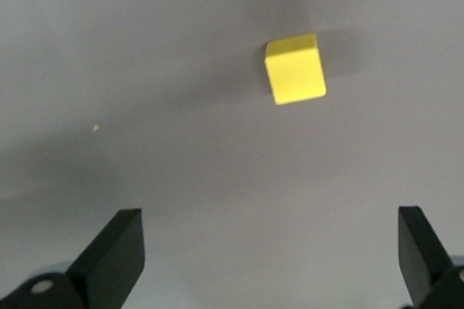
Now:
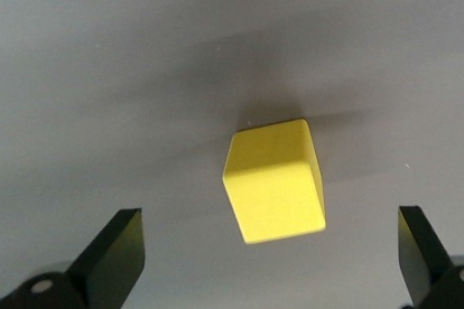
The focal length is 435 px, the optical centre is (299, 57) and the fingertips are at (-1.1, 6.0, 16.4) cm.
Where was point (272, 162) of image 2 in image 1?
[295, 50]
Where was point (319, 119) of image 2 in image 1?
[323, 33]
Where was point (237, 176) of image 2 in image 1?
[273, 57]
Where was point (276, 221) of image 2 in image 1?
[296, 88]
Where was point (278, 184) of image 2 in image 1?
[298, 62]
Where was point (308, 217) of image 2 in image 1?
[316, 86]
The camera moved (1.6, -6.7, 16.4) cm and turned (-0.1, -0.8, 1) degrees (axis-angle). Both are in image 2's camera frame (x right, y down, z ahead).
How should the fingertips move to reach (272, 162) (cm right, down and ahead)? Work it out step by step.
Same point in image 1: (295, 50)
Lens distortion: small
Corrected for the turn = (295, 50) rotated by (0.1, 0.8, -1) degrees = (301, 49)
Disparity in y = 49 - 162 = -113 px
Pixels from centre = 49 - 57 = -8 px
Depth = (focal length * move down - pixels from centre * move ahead) / disparity = (435 * (-6.7) - (-8) * 16.4) / (-113) = (-2914.5 - (-131.2)) / (-113) = -2783.3 / (-113) = 24.6 cm
Right of the camera = (x - centre x) * depth / focal length = (272 - 299) * 24.6 / 435 = -1.5 cm
Down from the camera = (y - centre y) * depth / focal length = (162 - 57) * 24.6 / 435 = 5.9 cm
From the fingertips = (right, down, depth) - fingertips = (-1.5, 5.9, 24.6) - (-1.1, 6.0, 16.4) = (-0.4, -0.1, 8.2) cm
Between the fingers? no
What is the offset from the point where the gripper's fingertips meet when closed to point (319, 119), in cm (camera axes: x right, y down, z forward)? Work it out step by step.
Same point in image 1: (323, 33)
Lens distortion: small
Corrected for the turn = (323, 33) rotated by (0.1, 0.8, -1) degrees = (329, 32)
Disparity in y = 32 - 119 = -87 px
Pixels from centre = 32 - 57 = -25 px
Depth = (focal length * move down - pixels from centre * move ahead) / disparity = (435 * (-6.7) - (-25) * 16.4) / (-87) = (-2914.5 - (-410)) / (-87) = -2504.5 / (-87) = 28.8 cm
Right of the camera = (x - centre x) * depth / focal length = (319 - 299) * 28.8 / 435 = 1.3 cm
Down from the camera = (y - centre y) * depth / focal length = (119 - 57) * 28.8 / 435 = 4.1 cm
From the fingertips = (right, down, depth) - fingertips = (1.3, 4.1, 28.8) - (-1.1, 6.0, 16.4) = (2.4, -1.9, 12.4) cm
Between the fingers? no
